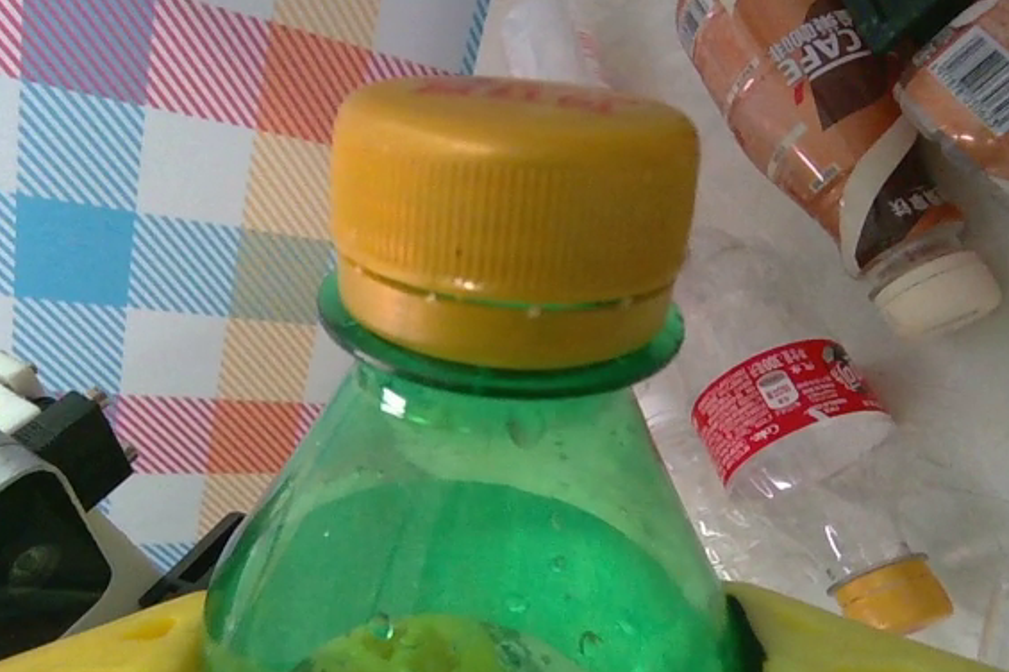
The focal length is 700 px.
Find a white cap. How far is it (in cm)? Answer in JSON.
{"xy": [943, 294], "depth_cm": 21.7}
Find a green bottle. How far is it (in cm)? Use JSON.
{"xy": [468, 594], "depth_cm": 6.3}
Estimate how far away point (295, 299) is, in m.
0.68
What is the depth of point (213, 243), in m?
0.62
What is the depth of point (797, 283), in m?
0.29
